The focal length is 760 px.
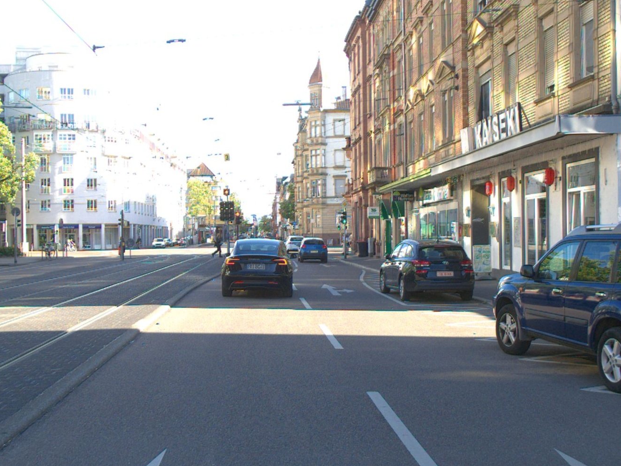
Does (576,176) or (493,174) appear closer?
(576,176)

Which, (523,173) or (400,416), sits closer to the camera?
(400,416)

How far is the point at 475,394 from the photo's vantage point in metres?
7.75

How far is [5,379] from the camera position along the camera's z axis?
812 cm

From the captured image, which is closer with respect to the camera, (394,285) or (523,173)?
(394,285)

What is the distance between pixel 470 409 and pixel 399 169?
121ft

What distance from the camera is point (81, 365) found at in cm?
876

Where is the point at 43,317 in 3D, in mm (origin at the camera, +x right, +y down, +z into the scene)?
(-5034, 1526, 14350)

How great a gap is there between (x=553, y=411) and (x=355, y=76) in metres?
54.9

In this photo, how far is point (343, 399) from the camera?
7344 millimetres

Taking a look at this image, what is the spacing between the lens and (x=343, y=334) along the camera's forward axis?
12.4 metres

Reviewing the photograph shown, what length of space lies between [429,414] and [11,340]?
7.01 meters

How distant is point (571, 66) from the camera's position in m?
19.6

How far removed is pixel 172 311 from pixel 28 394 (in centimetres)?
862

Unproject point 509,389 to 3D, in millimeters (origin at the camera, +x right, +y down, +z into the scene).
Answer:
(2103, 1578, 8045)

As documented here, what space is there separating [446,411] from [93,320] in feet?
28.9

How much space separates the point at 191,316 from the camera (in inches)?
578

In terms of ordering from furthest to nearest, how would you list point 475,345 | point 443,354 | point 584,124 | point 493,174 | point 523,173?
point 493,174 → point 523,173 → point 584,124 → point 475,345 → point 443,354

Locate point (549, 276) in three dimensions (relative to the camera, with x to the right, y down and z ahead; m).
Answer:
(3.13, 0.54, 9.97)

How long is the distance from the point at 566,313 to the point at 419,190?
28099 mm

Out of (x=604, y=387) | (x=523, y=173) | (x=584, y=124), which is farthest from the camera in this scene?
(x=523, y=173)

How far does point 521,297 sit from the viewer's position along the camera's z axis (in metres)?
10.3

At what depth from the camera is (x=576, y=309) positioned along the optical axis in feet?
29.9
